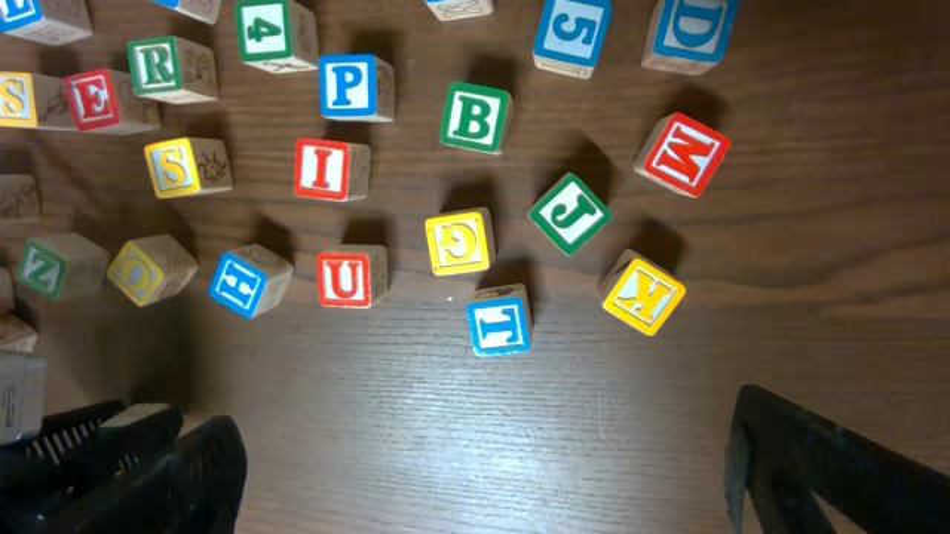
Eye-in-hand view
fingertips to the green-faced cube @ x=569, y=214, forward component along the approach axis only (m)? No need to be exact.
0.15
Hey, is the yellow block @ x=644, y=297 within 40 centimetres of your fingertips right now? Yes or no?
Yes.
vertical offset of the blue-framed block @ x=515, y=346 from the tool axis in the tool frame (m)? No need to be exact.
0.07 down
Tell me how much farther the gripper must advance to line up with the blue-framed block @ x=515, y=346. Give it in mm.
141
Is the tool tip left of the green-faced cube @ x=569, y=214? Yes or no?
Yes.
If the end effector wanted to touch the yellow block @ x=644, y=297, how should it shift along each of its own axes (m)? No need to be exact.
0.09 right, then 0.04 down, then 0.14 forward
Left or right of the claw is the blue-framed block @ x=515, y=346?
right
